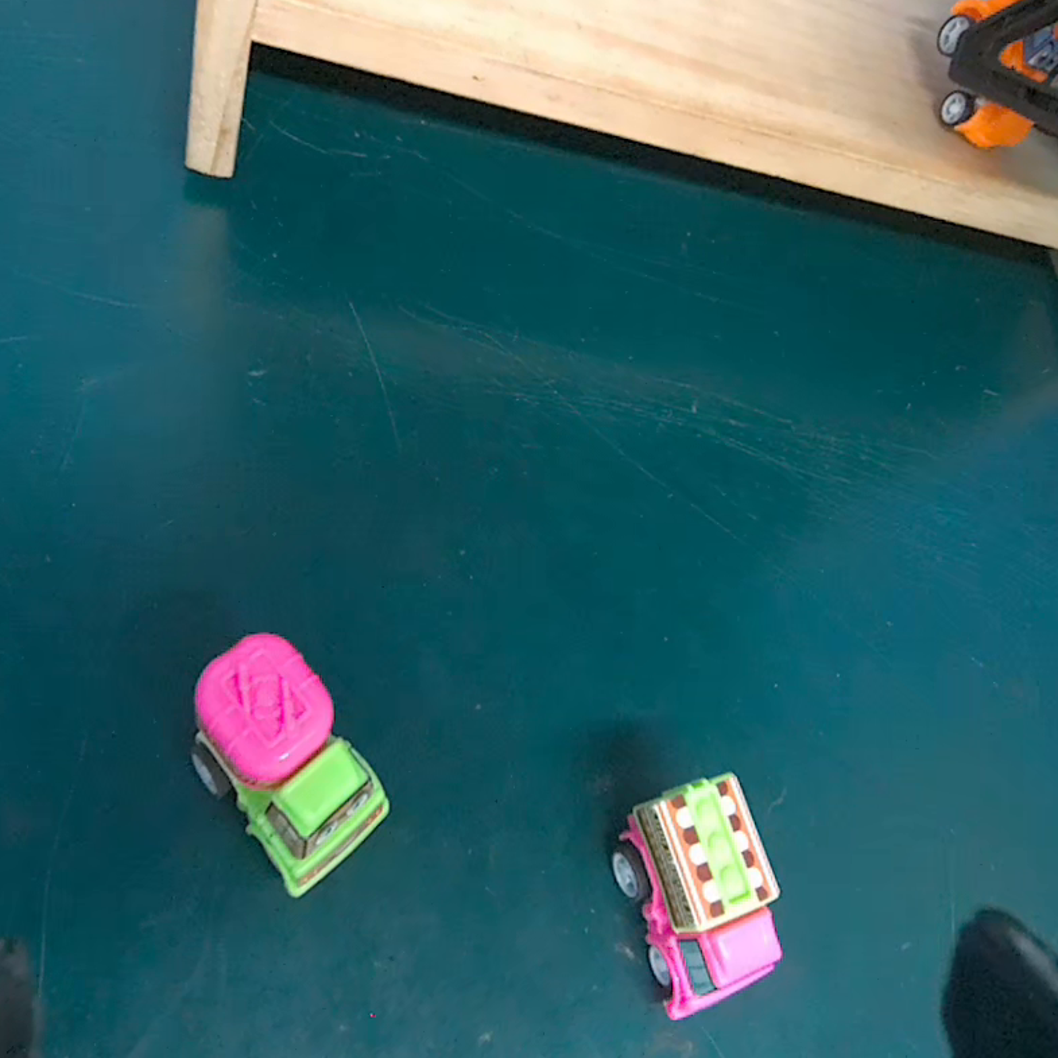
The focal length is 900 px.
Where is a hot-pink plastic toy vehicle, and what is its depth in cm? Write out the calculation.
Position in the image: (689, 859)
Endpoints: (643, 917), (770, 868)
Size in pixels = sqrt((770 - 643)^2 + (917 - 868)^2) = 136 px
Physical size ≈ 3.5 cm
Distance = focal length * physical size / size in pixels = 900 * 3.5 / 136 = 23.2 cm
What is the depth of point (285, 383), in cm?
26.6
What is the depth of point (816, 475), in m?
0.324
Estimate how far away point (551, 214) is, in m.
0.329
